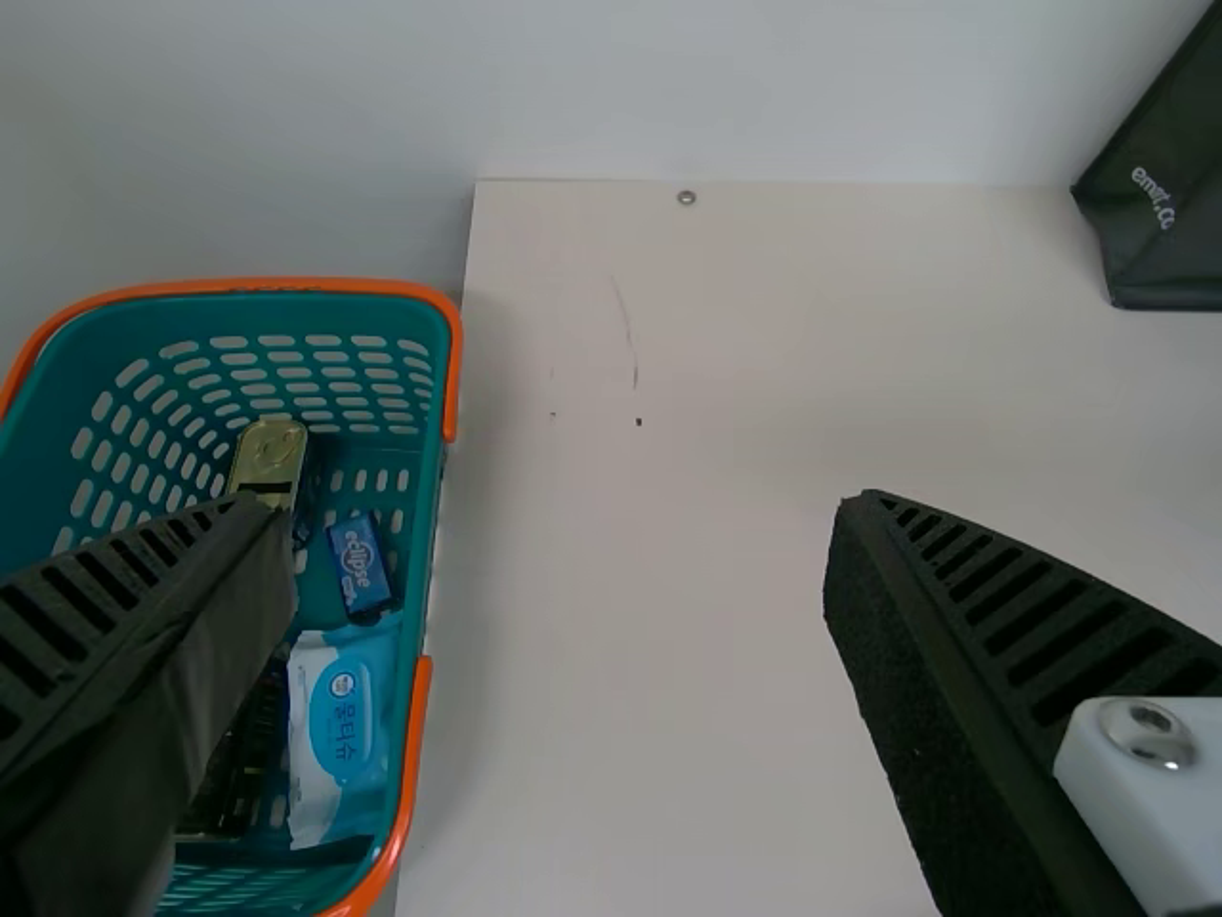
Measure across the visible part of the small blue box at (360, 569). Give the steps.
Physical size ≈ 8.1 cm
Edge pixels: (348, 521), (373, 619)
Size in the image = √((373 − 348)² + (619 − 521)²) = 101 px
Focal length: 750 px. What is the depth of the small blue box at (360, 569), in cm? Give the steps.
Distance = focal length × physical size / size in the image = 750 × 8.1 / 101 = 60.1 cm
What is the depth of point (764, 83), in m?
0.519
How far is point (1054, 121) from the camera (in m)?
0.547
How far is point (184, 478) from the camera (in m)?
0.564
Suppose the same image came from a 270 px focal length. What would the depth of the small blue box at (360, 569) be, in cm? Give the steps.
Distance = focal length × physical size / size in the image = 270 × 8.1 / 101 = 21.7 cm
